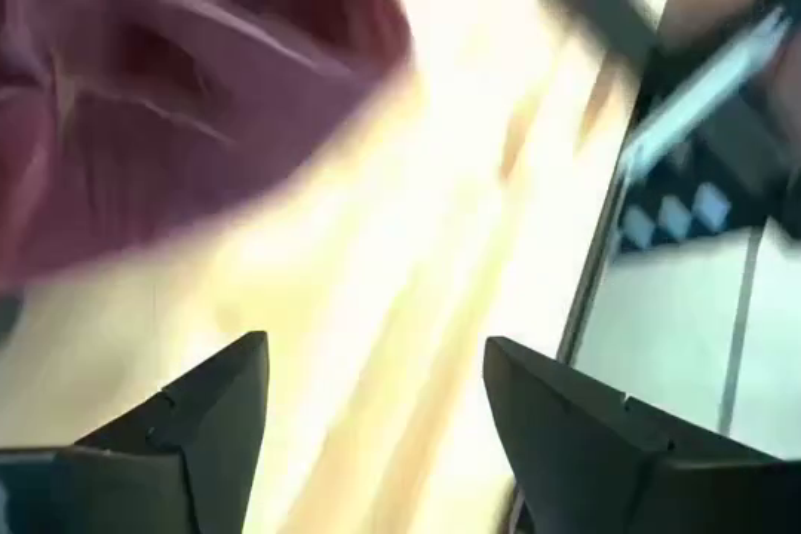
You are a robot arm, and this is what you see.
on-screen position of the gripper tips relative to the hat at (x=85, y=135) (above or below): below
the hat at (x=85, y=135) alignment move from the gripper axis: left 134 mm, then up 38 mm
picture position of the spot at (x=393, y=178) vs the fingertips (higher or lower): higher
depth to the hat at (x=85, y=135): 232 mm
